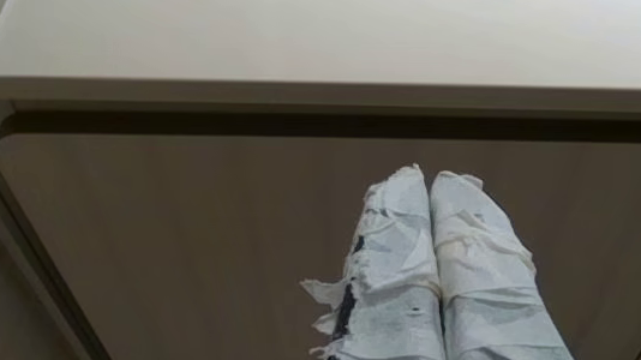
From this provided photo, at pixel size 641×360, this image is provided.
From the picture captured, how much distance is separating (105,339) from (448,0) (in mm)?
367

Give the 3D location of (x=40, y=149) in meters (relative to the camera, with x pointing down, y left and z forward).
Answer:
(-0.016, 0.150, 0.431)

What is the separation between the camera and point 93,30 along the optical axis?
1.333 ft

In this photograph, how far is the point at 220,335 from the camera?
582 mm

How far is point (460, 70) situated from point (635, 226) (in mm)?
157

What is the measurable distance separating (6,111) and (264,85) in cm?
14.8

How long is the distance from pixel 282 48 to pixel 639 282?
279mm

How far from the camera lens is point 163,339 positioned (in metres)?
0.595

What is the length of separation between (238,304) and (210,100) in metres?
0.198

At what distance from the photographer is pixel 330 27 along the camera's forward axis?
0.402 m

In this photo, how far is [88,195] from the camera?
458 millimetres

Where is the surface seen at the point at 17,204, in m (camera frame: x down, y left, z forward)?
(0.017, 0.196, 0.519)

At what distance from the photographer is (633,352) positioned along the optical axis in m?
0.573

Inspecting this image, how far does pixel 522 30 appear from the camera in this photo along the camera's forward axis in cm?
39.7

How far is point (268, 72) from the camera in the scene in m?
0.384

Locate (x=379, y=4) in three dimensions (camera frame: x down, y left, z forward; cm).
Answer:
(-9.0, -3.1, 41.3)

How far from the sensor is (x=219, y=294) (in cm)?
53.7
